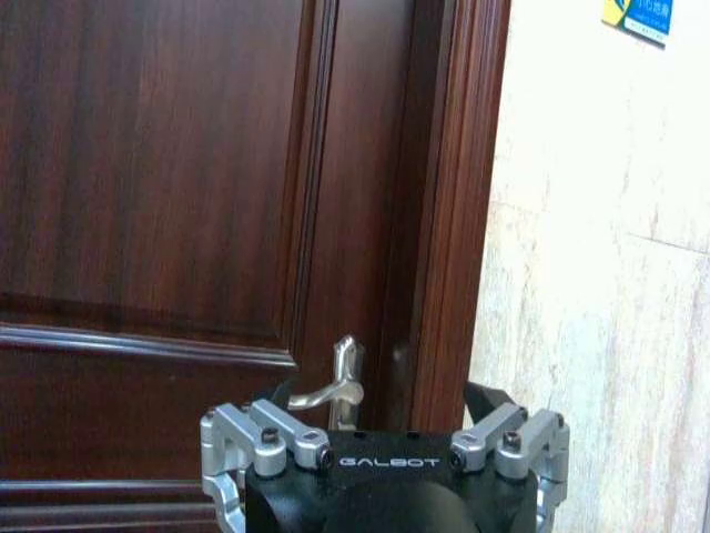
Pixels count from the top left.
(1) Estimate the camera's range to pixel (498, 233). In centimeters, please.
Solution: Approx. 46 centimeters.
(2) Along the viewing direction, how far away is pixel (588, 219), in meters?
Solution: Approx. 0.50 meters.
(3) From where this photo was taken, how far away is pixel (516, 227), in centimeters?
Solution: Approx. 47 centimeters.
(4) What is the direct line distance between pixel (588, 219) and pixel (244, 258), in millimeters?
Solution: Approx. 468 millimeters.
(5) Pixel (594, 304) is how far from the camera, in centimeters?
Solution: Approx. 51 centimeters.
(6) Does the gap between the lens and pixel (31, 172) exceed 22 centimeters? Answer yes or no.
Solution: Yes.
